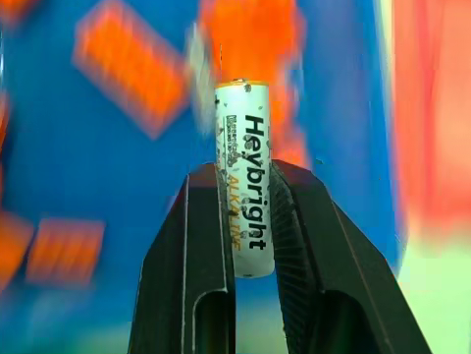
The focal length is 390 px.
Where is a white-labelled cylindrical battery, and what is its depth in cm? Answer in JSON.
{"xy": [244, 178], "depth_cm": 9.0}
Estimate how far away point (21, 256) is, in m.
0.172
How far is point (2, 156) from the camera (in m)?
0.183
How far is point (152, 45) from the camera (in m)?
0.211
